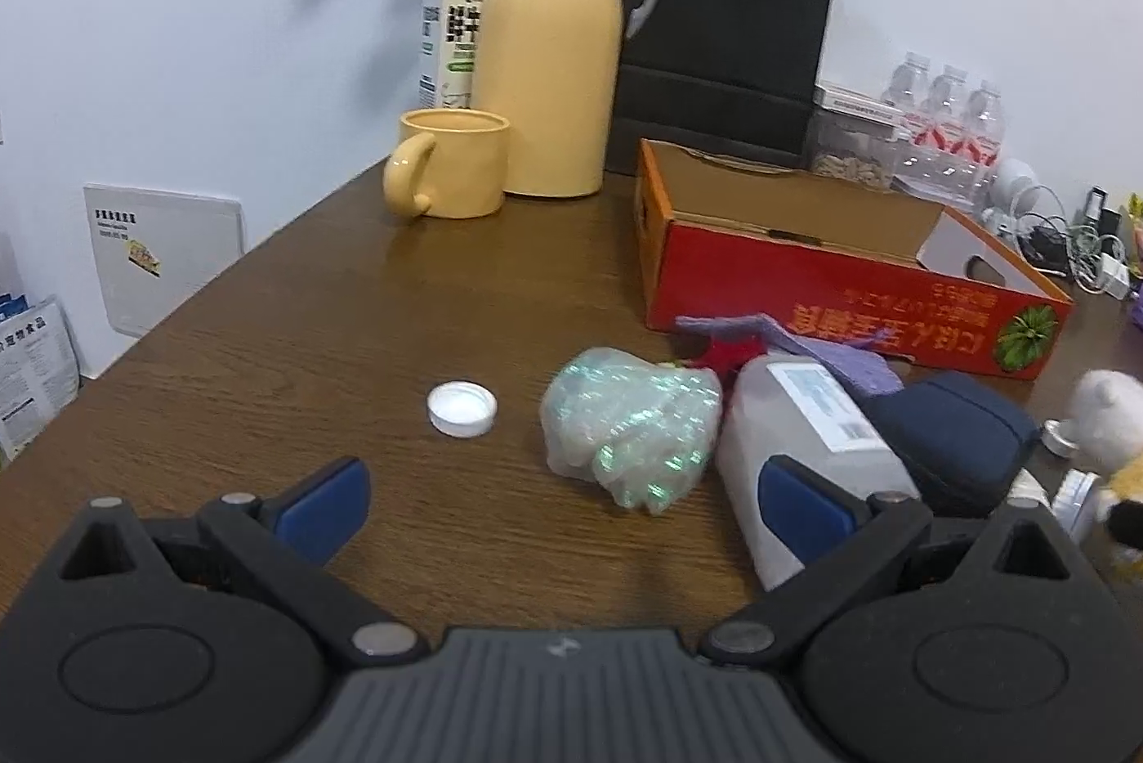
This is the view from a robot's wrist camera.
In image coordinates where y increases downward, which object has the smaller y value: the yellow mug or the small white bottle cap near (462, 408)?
the yellow mug

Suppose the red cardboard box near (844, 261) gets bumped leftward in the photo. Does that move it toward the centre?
yes

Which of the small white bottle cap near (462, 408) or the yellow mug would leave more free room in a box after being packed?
the small white bottle cap

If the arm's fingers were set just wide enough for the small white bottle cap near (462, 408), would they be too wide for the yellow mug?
no

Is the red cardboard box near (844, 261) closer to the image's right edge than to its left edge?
yes

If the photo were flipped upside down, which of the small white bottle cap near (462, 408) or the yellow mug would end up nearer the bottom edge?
the yellow mug

